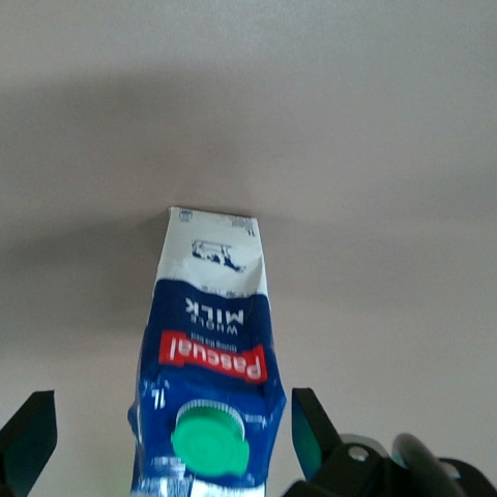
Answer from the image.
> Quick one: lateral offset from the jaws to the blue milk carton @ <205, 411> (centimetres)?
Maybe 1.3 centimetres to the right.
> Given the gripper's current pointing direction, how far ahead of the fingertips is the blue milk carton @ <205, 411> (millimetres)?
13 millimetres or so.
